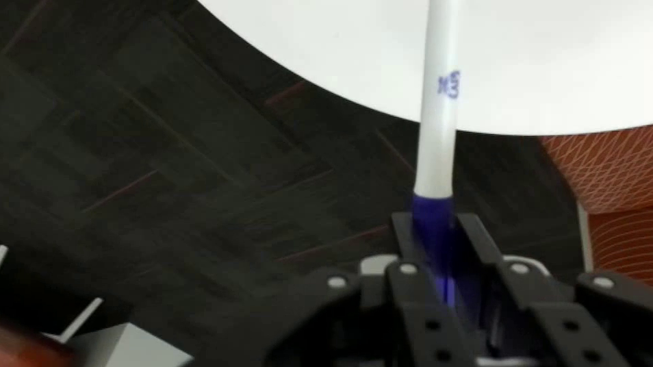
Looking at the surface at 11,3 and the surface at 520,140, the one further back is the surface at 11,3.
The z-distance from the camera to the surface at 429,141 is 15.3 cm.
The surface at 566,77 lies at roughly 36.7 cm from the camera.
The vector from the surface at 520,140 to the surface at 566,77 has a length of 108.0 cm.
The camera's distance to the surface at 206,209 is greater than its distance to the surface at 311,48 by 177.7 cm.
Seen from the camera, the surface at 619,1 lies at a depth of 32.0 cm.
